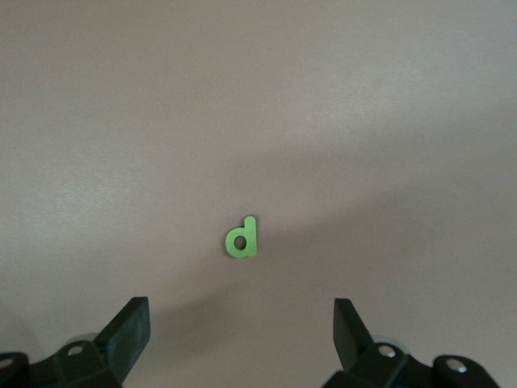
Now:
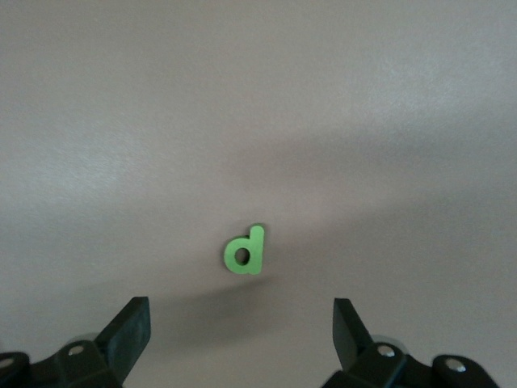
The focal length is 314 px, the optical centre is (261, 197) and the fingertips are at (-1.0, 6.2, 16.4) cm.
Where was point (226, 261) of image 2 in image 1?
[227, 248]
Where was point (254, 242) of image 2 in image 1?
[249, 230]
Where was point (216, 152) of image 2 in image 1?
[210, 161]
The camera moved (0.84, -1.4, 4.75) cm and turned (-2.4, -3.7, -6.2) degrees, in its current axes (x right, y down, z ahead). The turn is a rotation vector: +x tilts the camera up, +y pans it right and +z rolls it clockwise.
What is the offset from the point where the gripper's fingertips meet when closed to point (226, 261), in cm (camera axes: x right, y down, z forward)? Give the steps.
Same point in image 1: (227, 248)
Lens distortion: small
Corrected for the turn = (227, 248) rotated by (2.4, 3.7, 6.2) degrees = (243, 232)
Shift in y = 232 - 261 = -29 px
Pixels from centre = 232 - 197 = 35 px
Depth = (focal length · move down - pixels from centre · move ahead) / shift = (314 · (-1.4) - 35 · 4.75) / (-29) = (-439.6 - 166.25) / (-29) = -605.85 / (-29) = 20.9 cm
Right of the camera = (x - centre x) · depth / focal length = (226 - 261) · 20.9 / 314 = -2.3 cm
Down from the camera = (y - centre y) · depth / focal length = (261 - 197) · 20.9 / 314 = 4.3 cm
From the fingertips = (right, down, depth) - fingertips = (-2.3, 4.3, 20.9) - (-1.0, 6.2, 16.4) = (-1.3, -1.9, 4.5) cm
Between the fingers? no
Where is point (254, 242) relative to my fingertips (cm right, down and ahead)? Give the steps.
Same point in image 1: (249, 230)
Lens distortion: small
Corrected for the turn = (249, 230) rotated by (2.4, 3.7, 6.2) degrees = (266, 216)
Shift in y = 216 - 242 = -26 px
Pixels from centre = 216 - 197 = 19 px
Depth = (focal length · move down - pixels from centre · move ahead) / shift = (314 · (-1.4) - 19 · 4.75) / (-26) = (-439.6 - 90.25) / (-26) = -529.85 / (-26) = 20.4 cm
Right of the camera = (x - centre x) · depth / focal length = (254 - 261) · 20.4 / 314 = -0.5 cm
Down from the camera = (y - centre y) · depth / focal length = (242 - 197) · 20.4 / 314 = 2.9 cm
From the fingertips = (right, down, depth) - fingertips = (-0.5, 2.9, 20.4) - (-1.0, 6.2, 16.4) = (0.5, -3.3, 4.0) cm
Between the fingers? no
